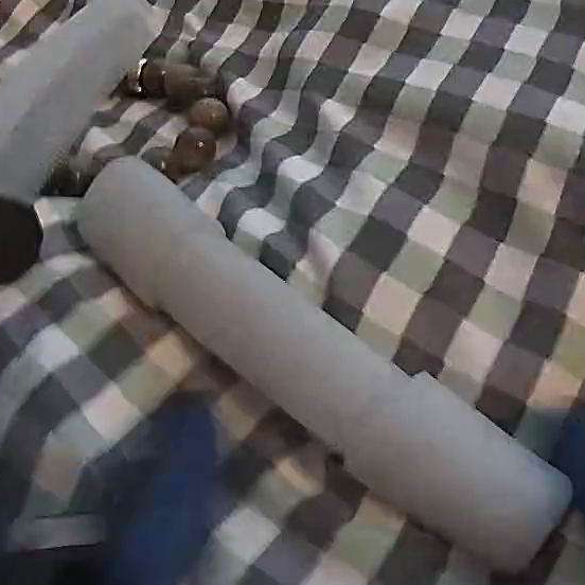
camera frame: the location of the cylinder at (307,341) relative to the comb at (53,119), as left/right, up/down, forward/back distances? Give it in inches. Round it.
right by 2 inches / down by 2 inches / back by 1 inch

Which horizontal direction in the frame leads the beads to the cylinder?
right

Measured from the camera, is the cylinder farther or closer than the beads?
closer

I need the image direction: is the beads up or down from the cylinder in this shot?
up

With the gripper camera view in mind, would the cylinder be narrower than 2 inches?
yes

